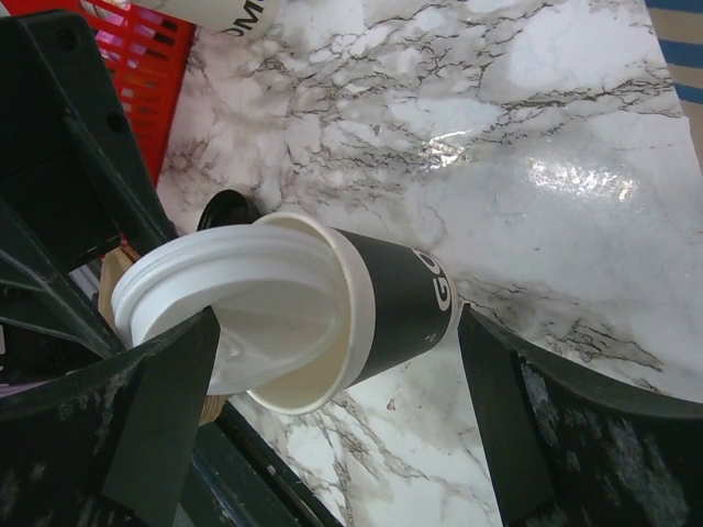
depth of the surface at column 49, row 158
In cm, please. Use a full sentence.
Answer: The estimated depth of the surface at column 49, row 158 from the camera is 17.8 centimetres.
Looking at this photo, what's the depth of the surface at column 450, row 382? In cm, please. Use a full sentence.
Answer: The surface at column 450, row 382 has a depth from the camera of 25.5 centimetres.
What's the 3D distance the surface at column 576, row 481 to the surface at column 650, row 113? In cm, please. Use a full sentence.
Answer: The distance from the surface at column 576, row 481 to the surface at column 650, row 113 is 18.1 centimetres.
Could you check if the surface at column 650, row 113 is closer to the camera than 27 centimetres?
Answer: Yes.
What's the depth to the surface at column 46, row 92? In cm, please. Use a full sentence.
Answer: The camera is separated from the surface at column 46, row 92 by 16.9 centimetres.
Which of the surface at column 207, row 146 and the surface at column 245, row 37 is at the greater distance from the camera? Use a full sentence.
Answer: Seen from the camera, of the surface at column 207, row 146 and the surface at column 245, row 37 the further one is the surface at column 207, row 146.
